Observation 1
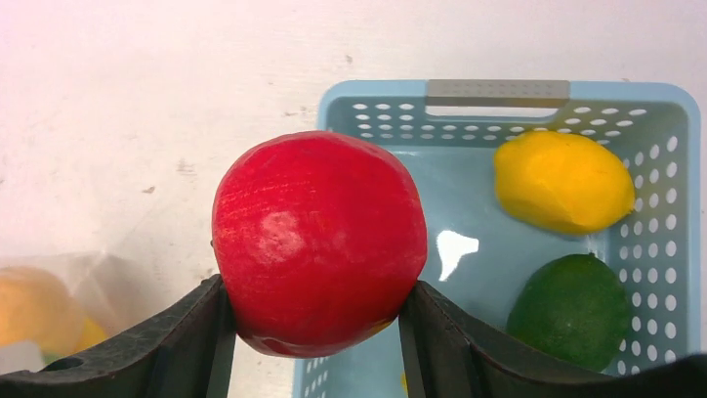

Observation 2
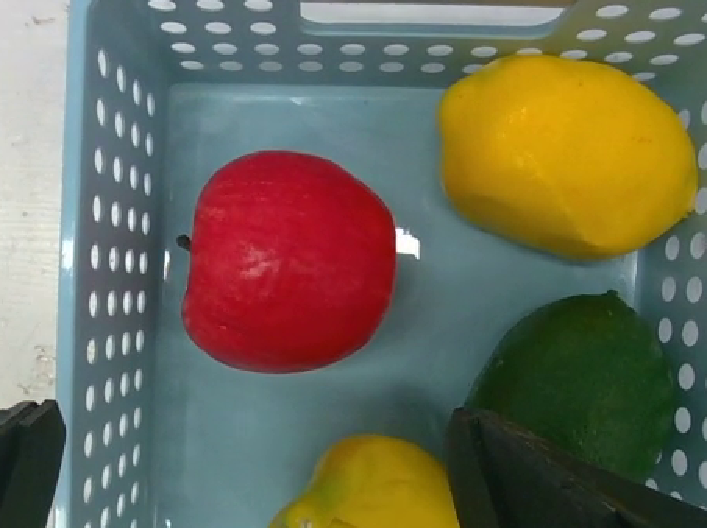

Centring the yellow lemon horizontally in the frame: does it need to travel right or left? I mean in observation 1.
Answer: left
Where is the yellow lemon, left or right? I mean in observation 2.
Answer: right
